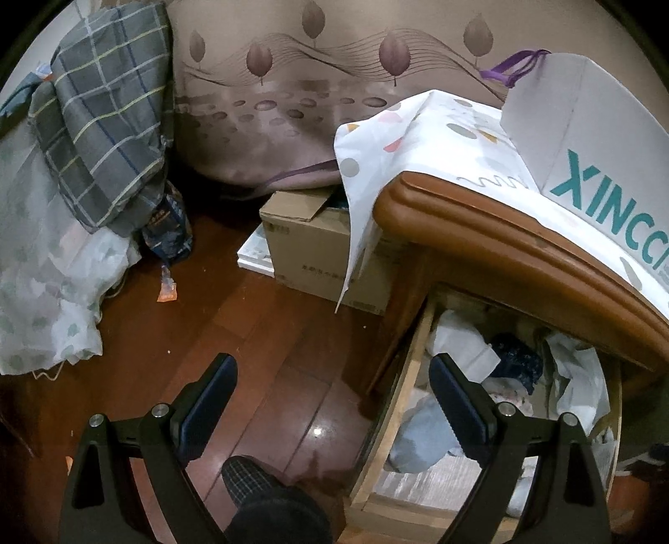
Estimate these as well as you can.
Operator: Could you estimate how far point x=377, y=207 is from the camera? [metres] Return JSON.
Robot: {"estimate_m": 0.14}
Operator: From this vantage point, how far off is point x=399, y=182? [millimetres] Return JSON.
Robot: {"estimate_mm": 130}
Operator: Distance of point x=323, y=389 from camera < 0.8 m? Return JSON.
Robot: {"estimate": true}
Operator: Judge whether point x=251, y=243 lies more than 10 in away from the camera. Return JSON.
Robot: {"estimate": true}
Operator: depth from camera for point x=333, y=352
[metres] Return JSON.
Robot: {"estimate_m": 0.58}
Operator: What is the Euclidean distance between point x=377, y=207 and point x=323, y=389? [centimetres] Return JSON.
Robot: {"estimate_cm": 48}
